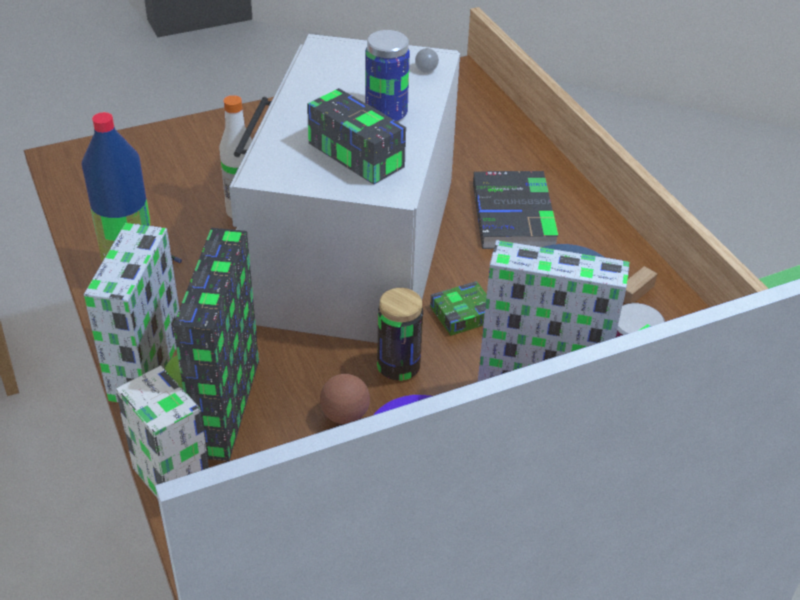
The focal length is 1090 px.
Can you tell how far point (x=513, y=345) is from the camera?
1.54 m
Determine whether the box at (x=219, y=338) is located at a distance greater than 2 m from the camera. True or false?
False
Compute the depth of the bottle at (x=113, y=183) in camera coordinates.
1.66 m
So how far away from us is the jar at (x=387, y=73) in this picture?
1.64 m
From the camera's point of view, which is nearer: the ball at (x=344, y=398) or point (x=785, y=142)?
The ball at (x=344, y=398)
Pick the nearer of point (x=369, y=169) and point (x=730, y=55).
Point (x=369, y=169)
